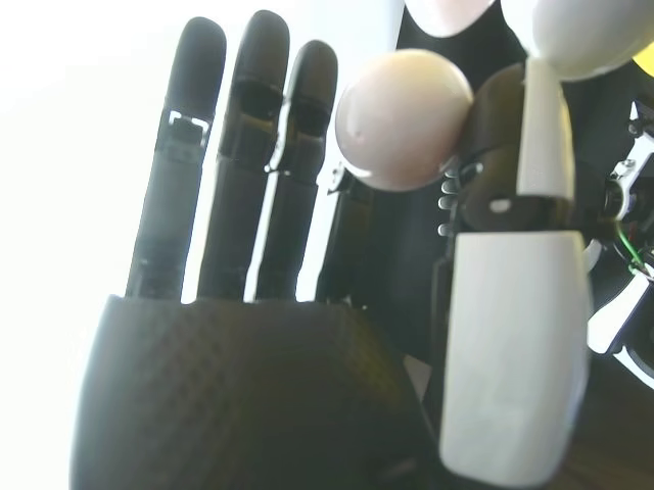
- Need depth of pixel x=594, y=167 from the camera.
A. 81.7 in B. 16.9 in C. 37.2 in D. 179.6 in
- B
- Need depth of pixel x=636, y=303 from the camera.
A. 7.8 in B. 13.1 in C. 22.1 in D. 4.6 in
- C
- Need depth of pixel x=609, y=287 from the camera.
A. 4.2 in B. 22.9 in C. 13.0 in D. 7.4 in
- B
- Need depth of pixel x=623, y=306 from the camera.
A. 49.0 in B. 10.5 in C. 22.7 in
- C
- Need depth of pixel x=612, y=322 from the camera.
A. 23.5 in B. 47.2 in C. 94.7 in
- A
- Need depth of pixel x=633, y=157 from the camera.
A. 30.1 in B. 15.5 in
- B
